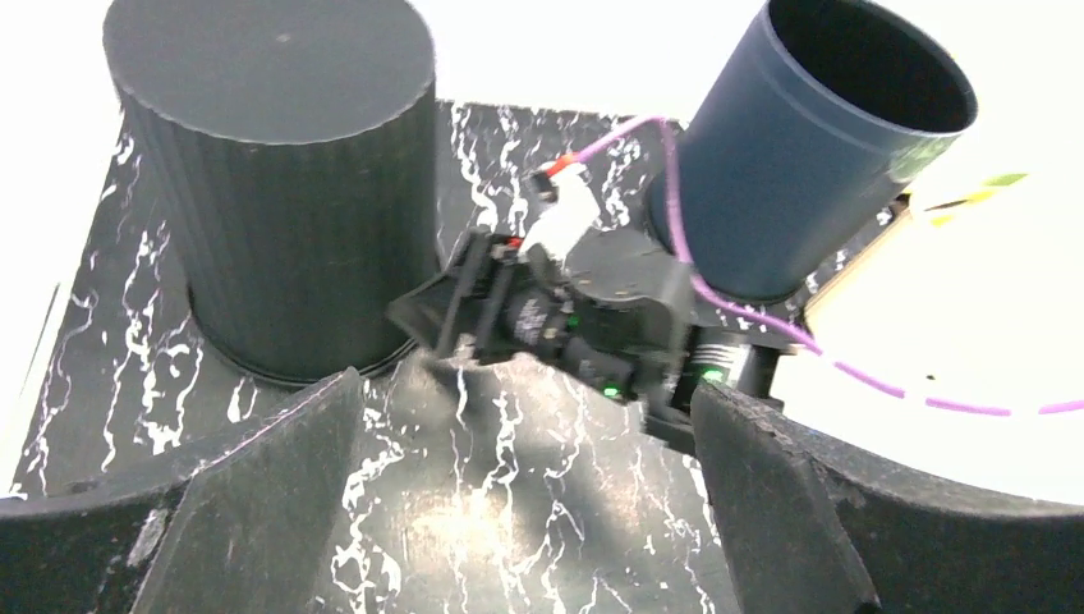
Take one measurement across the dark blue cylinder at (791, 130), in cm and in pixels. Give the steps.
Actual span ≈ 21.0 cm
Endpoints: (727, 62), (872, 215)
Apparent span = √((872 − 727)² + (215 − 62)²) = 211 px
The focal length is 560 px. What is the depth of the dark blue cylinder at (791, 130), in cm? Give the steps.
Depth = focal length × actual span / apparent span = 560 × 21.0 / 211 = 55.7 cm
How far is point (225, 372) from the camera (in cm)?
48.9
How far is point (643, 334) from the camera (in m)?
0.326
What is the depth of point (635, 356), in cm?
34.6
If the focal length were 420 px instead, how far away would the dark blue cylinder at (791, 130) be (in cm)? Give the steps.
Depth = focal length × actual span / apparent span = 420 × 21.0 / 211 = 41.8 cm
